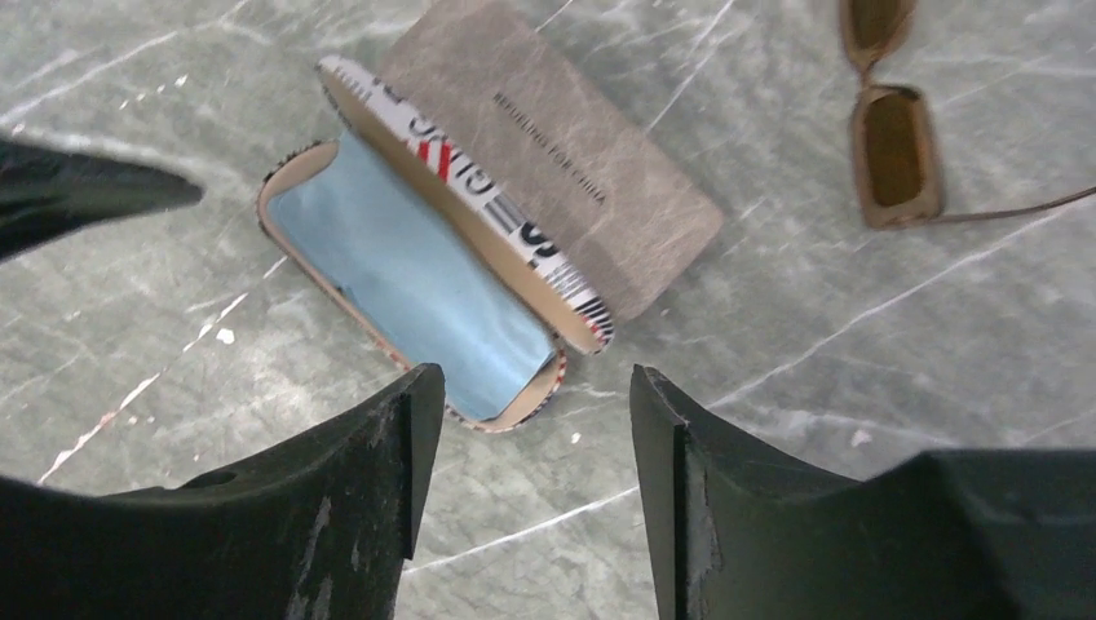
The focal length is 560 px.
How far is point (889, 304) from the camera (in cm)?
27.9
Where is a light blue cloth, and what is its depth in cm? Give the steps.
Position in the image: (356, 220)
Edges: (314, 179), (524, 387)
Size in pixels = sqrt((524 - 314)^2 + (387 - 179)^2) = 296 px
Real size ≈ 13.9 cm
Distance = focal length * real size / size in pixels = 560 * 13.9 / 296 = 26.3 cm
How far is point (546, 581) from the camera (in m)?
0.272
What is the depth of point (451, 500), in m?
0.273
